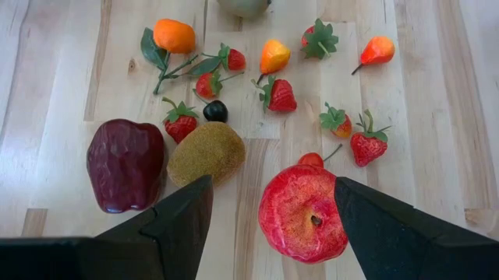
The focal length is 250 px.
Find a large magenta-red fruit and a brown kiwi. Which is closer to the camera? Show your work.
Large magenta-red fruit: pixel (302, 214), depth ≈ 18.4 cm
Brown kiwi: pixel (207, 152), depth ≈ 21.2 cm
Comparison: 18.4 < 21.2
Answer: large magenta-red fruit
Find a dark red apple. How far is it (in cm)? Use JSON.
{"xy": [125, 162], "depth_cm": 20.8}
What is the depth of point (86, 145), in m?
0.272
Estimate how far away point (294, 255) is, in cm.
18.2
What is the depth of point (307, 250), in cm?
18.0
